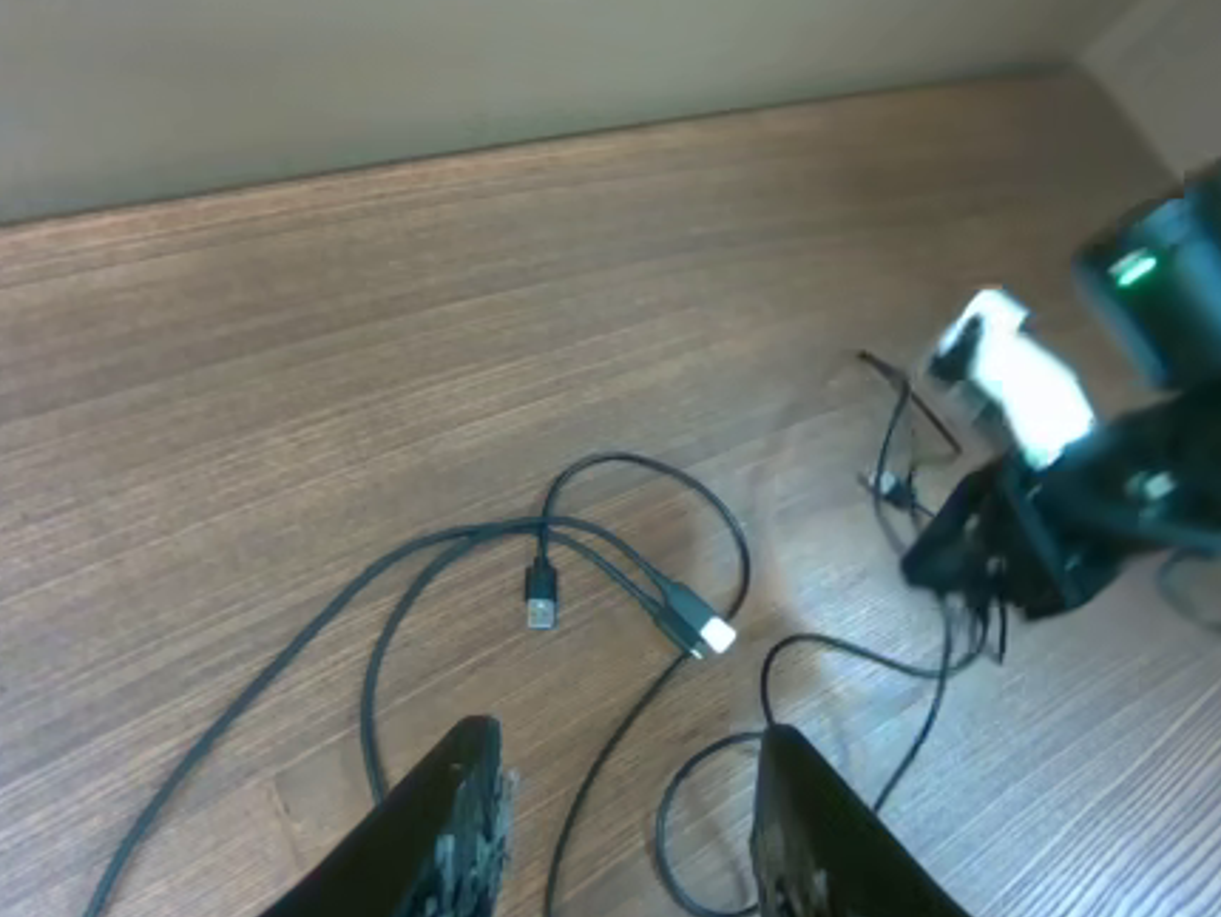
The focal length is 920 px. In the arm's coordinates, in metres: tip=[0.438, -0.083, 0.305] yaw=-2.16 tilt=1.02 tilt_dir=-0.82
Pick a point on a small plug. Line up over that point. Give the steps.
Small plug: at (540, 574)
Going straight down, the gripper lands at: (345, 911)
Error right in the image ≈ 0.067 m
Error up in the image ≈ 0.148 m
Image right, in the arm's axes = (cos(yaw), sin(yaw)) = (cos(-2.16), sin(-2.16)) = (-0.556, -0.831)
Image up, in the arm's axes = (-sin(yaw), cos(yaw)) = (0.831, -0.556)
Move = error right × image right + error up × image up = 0.067 × (-0.556, -0.831) + 0.148 × (0.831, -0.556) = (0.086, -0.138) m
Target = tip + move = (0.438, -0.083) + (0.086, -0.138) = (0.524, -0.221) m
Length of the move = √(0.086² + (-0.138)²) = 0.163 m
Lined up before the move (within 0.02 m)? 0.163 ≥ 0.02, so no
